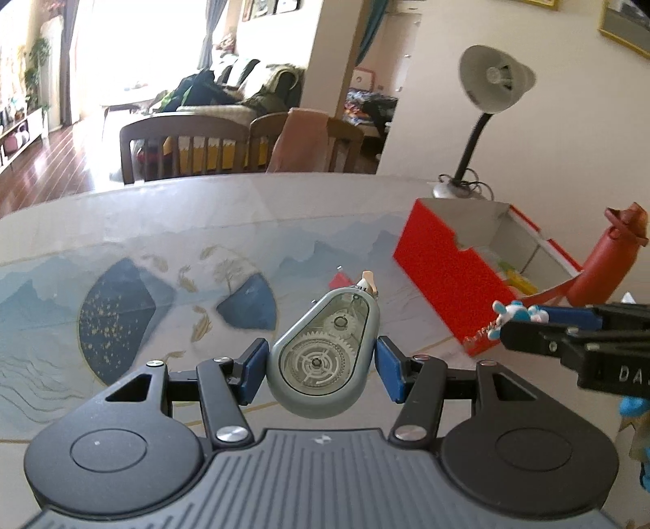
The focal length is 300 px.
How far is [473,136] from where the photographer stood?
630 mm

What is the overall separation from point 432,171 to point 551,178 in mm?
472

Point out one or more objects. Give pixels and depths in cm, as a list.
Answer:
- box [451, 277]: 36.0 cm
- grey-green correction tape dispenser [323, 358]: 13.2 cm
- tablecloth [122, 309]: 29.1 cm

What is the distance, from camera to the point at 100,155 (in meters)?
2.292

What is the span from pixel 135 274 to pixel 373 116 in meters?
3.435

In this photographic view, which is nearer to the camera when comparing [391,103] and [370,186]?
[370,186]

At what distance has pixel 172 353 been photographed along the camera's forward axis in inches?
10.64

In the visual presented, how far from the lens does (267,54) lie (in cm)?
230.7

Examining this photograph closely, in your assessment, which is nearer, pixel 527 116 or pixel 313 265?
pixel 313 265

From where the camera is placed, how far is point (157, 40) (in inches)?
113.11

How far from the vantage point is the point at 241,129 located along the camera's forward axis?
2.788 ft

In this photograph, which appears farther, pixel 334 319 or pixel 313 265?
pixel 313 265

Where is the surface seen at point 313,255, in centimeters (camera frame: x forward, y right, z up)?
(43.2, -1.1, 2.2)

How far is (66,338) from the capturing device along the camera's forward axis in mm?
240

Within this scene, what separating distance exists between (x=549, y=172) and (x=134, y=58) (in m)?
4.798

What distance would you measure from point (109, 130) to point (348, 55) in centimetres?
257.8

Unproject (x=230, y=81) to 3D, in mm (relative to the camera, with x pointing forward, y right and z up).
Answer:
(2620, -949, 1955)

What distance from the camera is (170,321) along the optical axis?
0.298 metres
